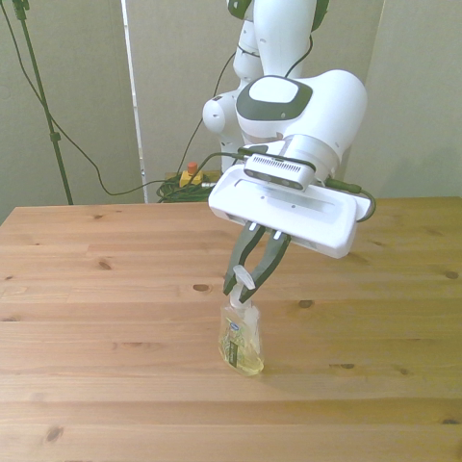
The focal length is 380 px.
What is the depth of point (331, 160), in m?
0.487
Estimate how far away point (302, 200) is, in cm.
48.2
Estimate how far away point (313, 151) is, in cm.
48.1
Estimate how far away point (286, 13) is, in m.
0.627
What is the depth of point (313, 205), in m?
0.473
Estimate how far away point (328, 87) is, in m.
0.513
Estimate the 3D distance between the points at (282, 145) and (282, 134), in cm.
3.3
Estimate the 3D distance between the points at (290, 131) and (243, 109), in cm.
7.5
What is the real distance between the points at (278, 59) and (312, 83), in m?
0.171
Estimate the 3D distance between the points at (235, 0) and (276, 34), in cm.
9.0
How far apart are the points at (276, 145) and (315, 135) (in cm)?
5.0
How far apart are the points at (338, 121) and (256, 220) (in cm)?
16.8
